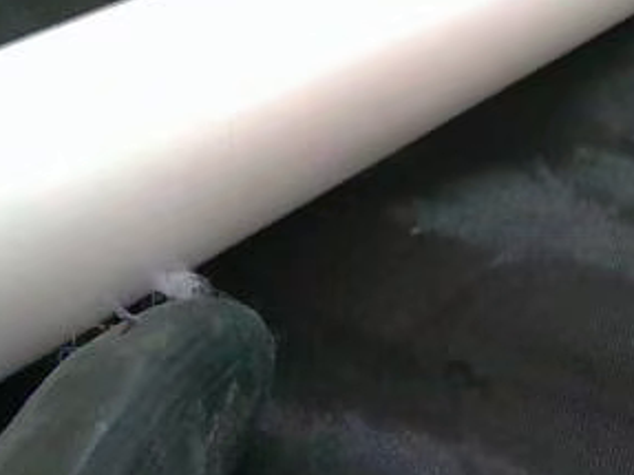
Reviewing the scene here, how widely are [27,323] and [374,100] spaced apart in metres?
0.047

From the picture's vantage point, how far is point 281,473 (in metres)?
0.102

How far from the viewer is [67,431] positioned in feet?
0.219

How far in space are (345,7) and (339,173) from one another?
21 mm

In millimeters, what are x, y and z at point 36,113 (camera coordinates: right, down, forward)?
(-30, -13, 101)

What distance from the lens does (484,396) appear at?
10.5 centimetres

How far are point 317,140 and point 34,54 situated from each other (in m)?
0.034

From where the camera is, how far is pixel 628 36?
0.146m

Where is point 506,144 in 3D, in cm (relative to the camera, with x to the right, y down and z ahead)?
(2.8, -1.4, 13.0)

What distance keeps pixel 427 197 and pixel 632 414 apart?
42 mm

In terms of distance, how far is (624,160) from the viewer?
0.130 meters

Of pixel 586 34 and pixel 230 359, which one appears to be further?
pixel 586 34

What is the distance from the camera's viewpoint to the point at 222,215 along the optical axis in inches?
4.22

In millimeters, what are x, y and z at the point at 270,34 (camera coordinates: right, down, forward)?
(-5, -25, 110)

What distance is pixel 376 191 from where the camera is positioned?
12.7 centimetres

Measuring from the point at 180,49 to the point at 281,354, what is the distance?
1.50 inches

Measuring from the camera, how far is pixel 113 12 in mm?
116

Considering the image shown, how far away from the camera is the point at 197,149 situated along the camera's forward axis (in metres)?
0.101

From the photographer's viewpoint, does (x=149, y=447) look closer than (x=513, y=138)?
Yes

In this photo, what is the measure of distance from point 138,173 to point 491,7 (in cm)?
5.1
